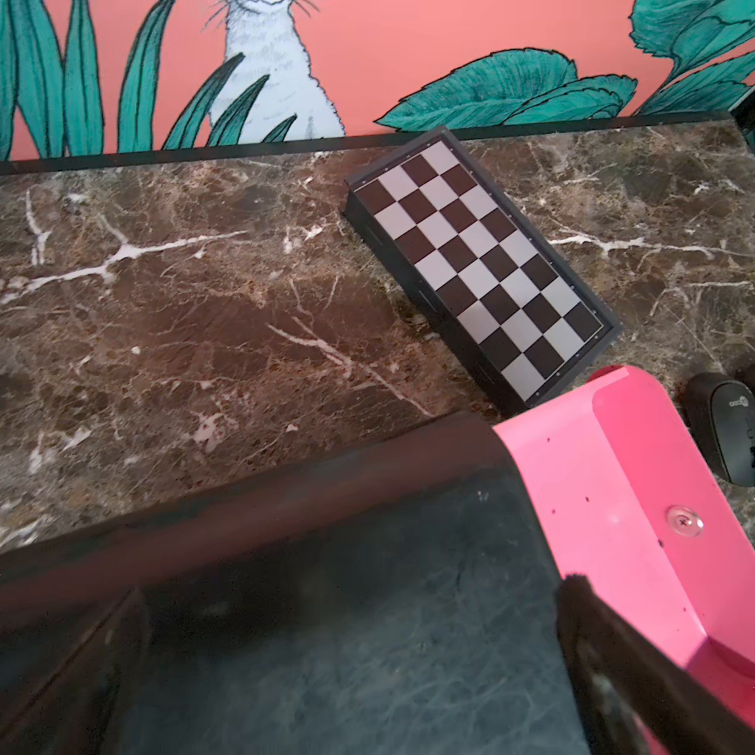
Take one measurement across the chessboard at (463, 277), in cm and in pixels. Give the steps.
Actual span: about 13.1 cm
Endpoints: (423, 311), (530, 223)
Apparent span = sqrt((530 - 423)^2 + (311 - 223)^2) = 139 px
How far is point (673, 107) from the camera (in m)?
0.56
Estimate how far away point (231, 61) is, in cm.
36.9
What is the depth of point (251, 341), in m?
0.35
